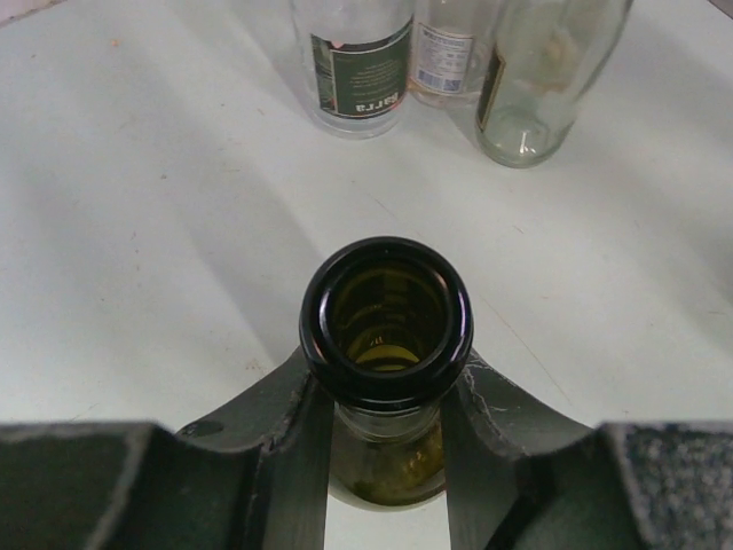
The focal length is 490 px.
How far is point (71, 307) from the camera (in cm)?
37.6
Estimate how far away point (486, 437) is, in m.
0.071
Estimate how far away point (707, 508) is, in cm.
3.0
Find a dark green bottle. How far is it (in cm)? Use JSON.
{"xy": [387, 325], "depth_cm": 12.4}
